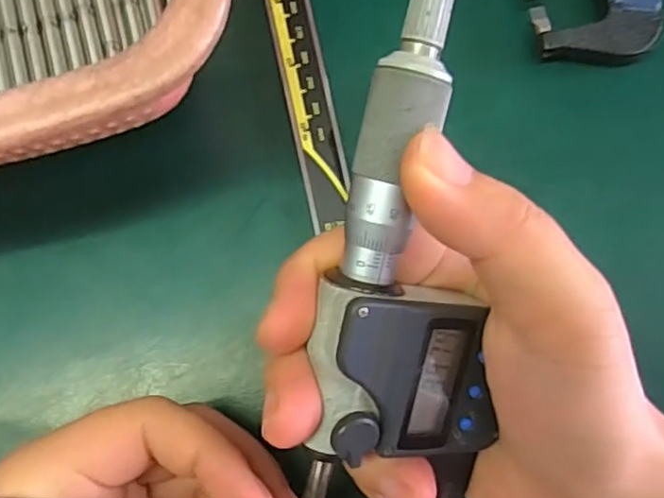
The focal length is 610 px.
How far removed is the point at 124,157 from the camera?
0.772ft

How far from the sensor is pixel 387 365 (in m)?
0.143

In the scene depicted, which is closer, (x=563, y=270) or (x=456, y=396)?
(x=563, y=270)

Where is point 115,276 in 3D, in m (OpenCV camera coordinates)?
(-0.081, 0.012, 0.242)

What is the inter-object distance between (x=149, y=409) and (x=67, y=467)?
24 mm

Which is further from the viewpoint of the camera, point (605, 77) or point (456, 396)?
point (605, 77)

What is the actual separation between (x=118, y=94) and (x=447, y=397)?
0.370ft

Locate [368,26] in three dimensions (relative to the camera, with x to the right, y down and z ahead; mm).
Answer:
(16, -88, 256)

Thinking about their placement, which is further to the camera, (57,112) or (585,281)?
(57,112)

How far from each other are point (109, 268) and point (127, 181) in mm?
34

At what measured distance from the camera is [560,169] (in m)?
0.249

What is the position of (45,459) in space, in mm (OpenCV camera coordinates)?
(-72, 54, 160)

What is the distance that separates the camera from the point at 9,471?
159 millimetres

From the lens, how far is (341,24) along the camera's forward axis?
257 mm

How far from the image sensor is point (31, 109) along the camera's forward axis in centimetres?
16.2

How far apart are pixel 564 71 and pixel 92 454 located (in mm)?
216

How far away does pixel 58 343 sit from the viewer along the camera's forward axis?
0.798 ft

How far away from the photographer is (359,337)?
13.8 centimetres

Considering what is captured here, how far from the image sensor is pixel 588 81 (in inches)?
9.61

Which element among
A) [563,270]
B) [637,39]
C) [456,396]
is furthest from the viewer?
[637,39]

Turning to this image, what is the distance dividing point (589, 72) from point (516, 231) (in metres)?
0.149

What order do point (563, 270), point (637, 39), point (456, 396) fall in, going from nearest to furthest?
point (563, 270), point (456, 396), point (637, 39)

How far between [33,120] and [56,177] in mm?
73
